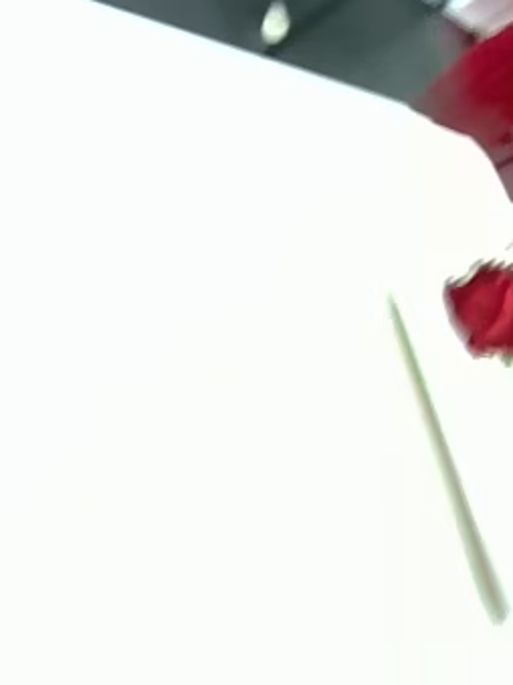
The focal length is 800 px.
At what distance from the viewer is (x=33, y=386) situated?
39.4cm

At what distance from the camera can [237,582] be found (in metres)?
0.438

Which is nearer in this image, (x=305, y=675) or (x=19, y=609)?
(x=19, y=609)

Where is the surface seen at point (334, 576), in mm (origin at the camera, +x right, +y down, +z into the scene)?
(50, 150, 497)

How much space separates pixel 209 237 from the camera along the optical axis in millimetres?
538

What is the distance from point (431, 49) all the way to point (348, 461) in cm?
302.9

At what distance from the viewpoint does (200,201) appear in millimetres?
546

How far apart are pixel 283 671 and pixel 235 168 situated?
13.78 inches

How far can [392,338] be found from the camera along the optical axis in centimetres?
66.5

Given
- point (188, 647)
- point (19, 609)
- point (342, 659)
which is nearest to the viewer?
point (19, 609)

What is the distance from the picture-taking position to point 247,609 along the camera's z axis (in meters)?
0.435

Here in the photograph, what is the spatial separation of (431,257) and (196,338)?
35.7 cm

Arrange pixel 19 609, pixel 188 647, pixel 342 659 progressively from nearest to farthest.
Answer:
pixel 19 609 → pixel 188 647 → pixel 342 659

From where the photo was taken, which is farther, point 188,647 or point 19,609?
point 188,647

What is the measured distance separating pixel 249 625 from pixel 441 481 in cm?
26.1

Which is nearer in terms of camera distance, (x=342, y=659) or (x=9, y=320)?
(x=9, y=320)

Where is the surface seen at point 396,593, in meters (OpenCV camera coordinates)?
(0.098, 0.175, 0.538)

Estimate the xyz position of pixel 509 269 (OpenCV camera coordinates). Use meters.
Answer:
(0.228, -0.065, 0.702)

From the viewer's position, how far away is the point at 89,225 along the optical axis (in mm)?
464

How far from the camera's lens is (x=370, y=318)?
653 mm

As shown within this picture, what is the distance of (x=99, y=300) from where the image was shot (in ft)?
1.466

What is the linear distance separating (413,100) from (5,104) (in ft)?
8.659

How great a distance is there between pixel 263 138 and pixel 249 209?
0.082m
